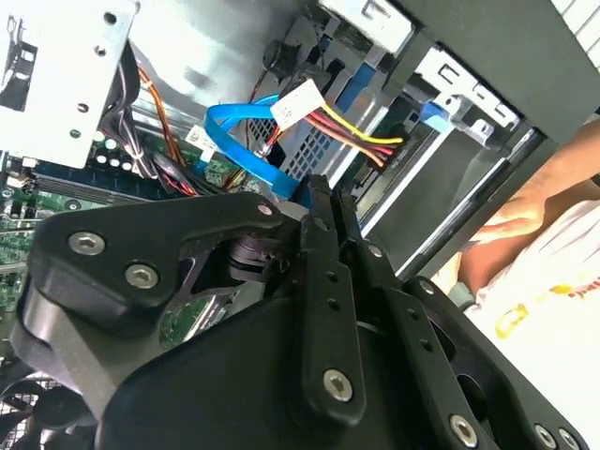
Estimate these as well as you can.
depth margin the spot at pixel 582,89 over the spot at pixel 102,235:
11.1 centimetres
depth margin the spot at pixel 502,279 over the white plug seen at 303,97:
51.3 centimetres
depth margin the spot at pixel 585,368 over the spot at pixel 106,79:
45.0 centimetres
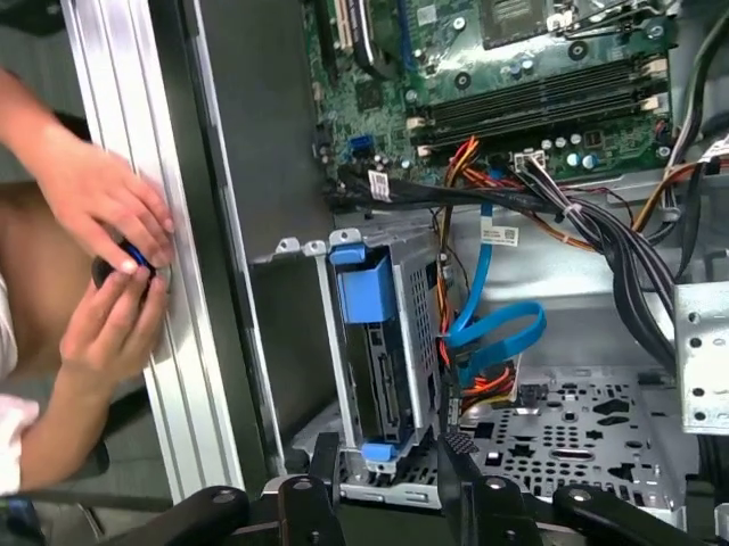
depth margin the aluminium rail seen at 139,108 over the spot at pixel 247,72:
19.7 centimetres
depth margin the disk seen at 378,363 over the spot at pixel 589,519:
13.5 centimetres
